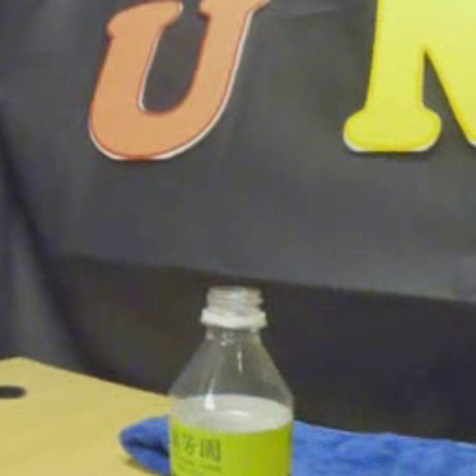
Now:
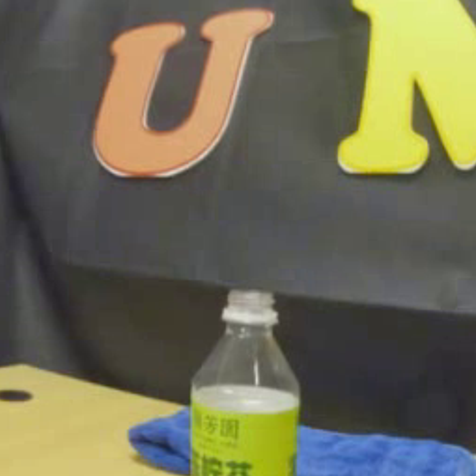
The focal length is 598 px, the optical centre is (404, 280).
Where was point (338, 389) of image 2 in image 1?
[346, 385]
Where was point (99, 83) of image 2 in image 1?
[95, 64]
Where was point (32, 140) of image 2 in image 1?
[27, 125]
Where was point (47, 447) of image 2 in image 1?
[40, 447]
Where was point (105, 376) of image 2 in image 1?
[104, 369]
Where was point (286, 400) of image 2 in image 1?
[276, 412]
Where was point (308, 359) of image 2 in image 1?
[311, 354]
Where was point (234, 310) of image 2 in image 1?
[215, 313]
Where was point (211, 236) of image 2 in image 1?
[213, 221]
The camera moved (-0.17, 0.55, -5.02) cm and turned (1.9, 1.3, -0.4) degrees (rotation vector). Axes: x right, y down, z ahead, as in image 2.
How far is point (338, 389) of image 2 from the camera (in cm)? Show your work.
Same point in image 1: (346, 385)
Lens distortion: too large to triangulate
Depth by eye ≈ 73.0 cm
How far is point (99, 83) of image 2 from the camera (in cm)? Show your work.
Same point in image 1: (95, 64)
Lens distortion: too large to triangulate
Depth by eye ≈ 93.7 cm
